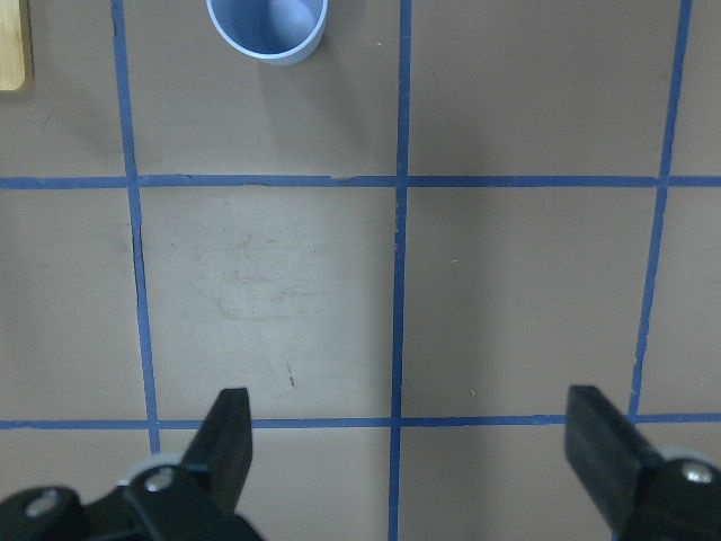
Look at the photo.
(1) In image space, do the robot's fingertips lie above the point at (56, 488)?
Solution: Yes.
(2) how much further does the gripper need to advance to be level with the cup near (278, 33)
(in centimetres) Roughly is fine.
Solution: The along-axis distance from the fingertips to the cup near (278, 33) works out to 32 cm.
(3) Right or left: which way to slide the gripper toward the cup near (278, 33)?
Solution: To bring the tool in line with the cup near (278, 33), nudge it left.
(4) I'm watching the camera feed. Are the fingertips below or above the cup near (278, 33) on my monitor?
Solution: In the camera image, the fingertips are below the cup near (278, 33).
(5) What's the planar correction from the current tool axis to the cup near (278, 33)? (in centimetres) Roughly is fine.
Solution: The in-plane displacement from the gripper axis to the cup near (278, 33) amounts to 10 cm left and 17 cm up.
